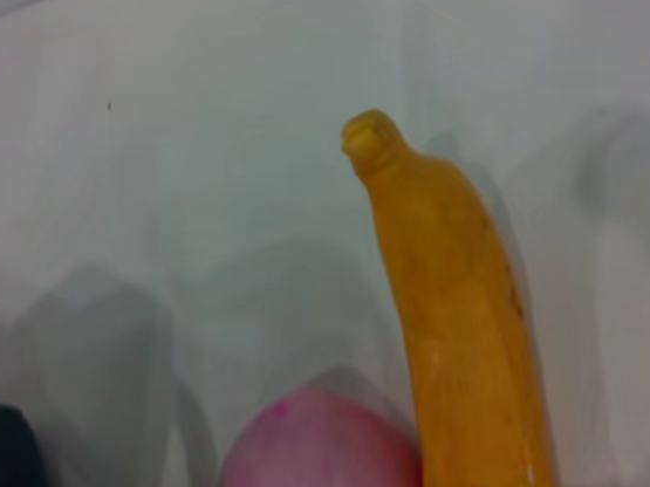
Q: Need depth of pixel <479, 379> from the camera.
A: 20.3 centimetres
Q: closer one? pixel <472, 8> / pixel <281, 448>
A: Pixel <281, 448>
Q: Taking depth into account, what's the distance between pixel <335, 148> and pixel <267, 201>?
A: 3.6 centimetres
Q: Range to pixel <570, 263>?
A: 22.7 centimetres
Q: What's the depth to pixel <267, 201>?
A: 29.3 centimetres
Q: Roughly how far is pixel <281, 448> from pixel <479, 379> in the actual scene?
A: 6.5 centimetres
